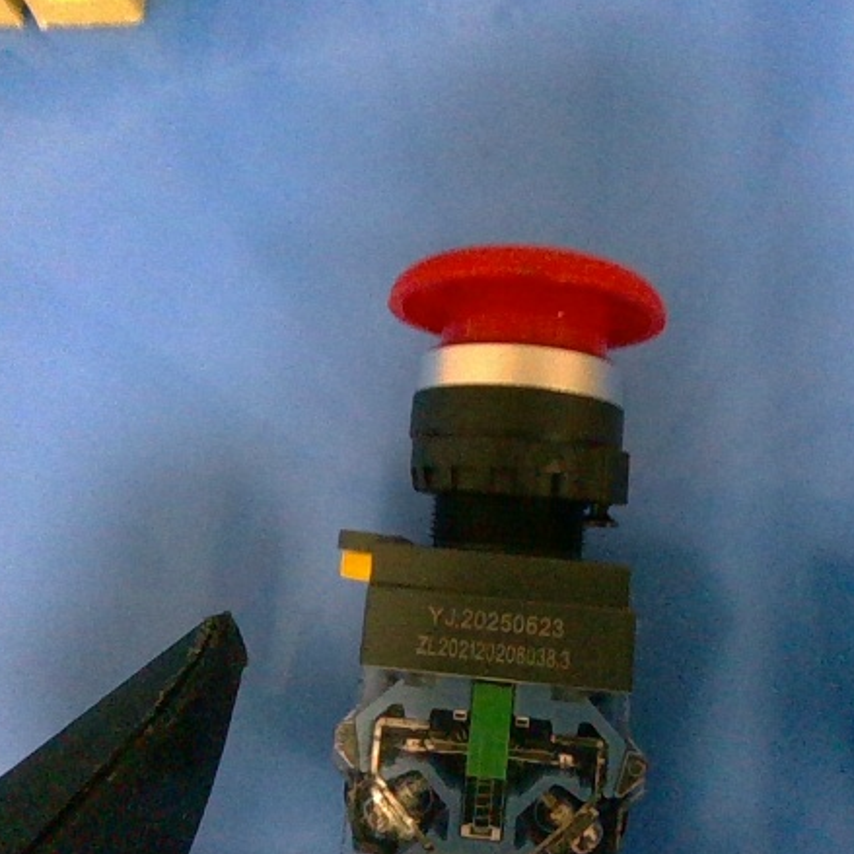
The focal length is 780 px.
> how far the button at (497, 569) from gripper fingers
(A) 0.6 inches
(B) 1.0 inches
A
